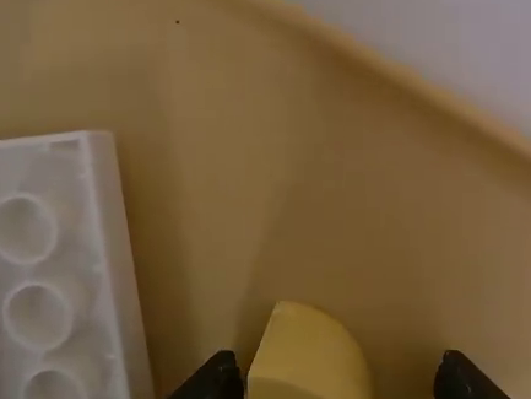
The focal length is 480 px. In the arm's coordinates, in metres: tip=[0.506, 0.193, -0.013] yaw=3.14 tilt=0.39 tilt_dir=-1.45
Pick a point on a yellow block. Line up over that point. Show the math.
Yellow block: at (314, 397)
Where the gripper would land: (336, 378)
Error right in the picture ~ -0.002 m
Error up in the picture ~ 0.007 m, after correcting for the viewing angle (in raw pixels, the point is below the landing spot)
Picture right, in the arm's axes = (cos(yaw), sin(yaw)) = (cos(3.14), sin(3.14)) = (-1.000, 0.002)
Picture up, in the arm's axes = (-sin(yaw), cos(yaw)) = (-0.002, -1.000)
Move = error right * picture right + error up * picture up = -0.002 * (-1.000, 0.002) + 0.007 * (-0.002, -1.000) = (0.002, -0.007) m
Target = tip + move = (0.506, 0.193) + (0.002, -0.007) = (0.508, 0.186) m
Length of the move = sqrt(0.002**2 + (-0.007)**2) = 0.007 m
Already lined up (within 0.02 m)? 0.007 < 0.02, so yes
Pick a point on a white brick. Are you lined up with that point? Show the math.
White brick: at (115, 274)
Where the gripper would land: (336, 378)
Error right in the picture ~ -0.038 m
Error up in the picture ~ 0.023 m
Picture right, in the arm's axes = (cos(yaw), sin(yaw)) = (cos(3.14), sin(3.14)) = (-1.000, 0.002)
Picture up, in the arm's axes = (-sin(yaw), cos(yaw)) = (-0.002, -1.000)
Move = error right * picture right + error up * picture up = -0.038 * (-1.000, 0.002) + 0.023 * (-0.002, -1.000) = (0.038, -0.023) m
Target = tip + move = (0.506, 0.193) + (0.038, -0.023) = (0.544, 0.170) m
Length of the move = sqrt(0.038**2 + (-0.023)**2) = 0.044 m
Lined up (within 0.02 m)? 0.044 >= 0.02, so no
